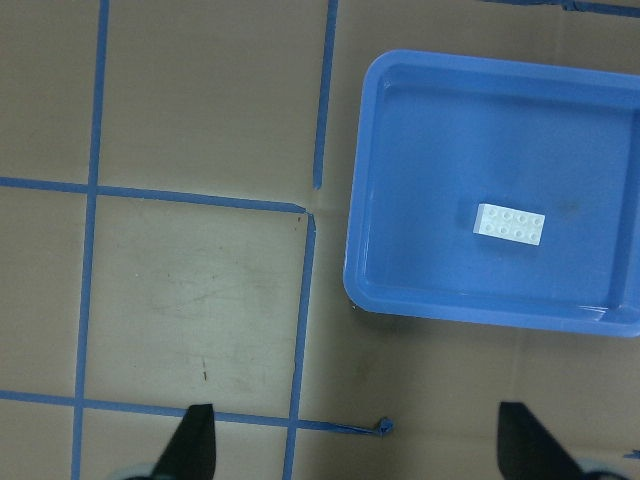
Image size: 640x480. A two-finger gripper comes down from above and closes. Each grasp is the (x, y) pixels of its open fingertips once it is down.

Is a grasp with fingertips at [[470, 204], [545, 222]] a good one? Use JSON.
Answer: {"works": true}

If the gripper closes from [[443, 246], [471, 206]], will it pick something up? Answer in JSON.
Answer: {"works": false, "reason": "finger_hits_object"}

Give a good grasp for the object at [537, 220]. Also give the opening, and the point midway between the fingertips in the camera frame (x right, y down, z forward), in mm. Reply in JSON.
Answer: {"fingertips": [[500, 248], [510, 199]], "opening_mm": 53, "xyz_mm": [194, -16, 495]}

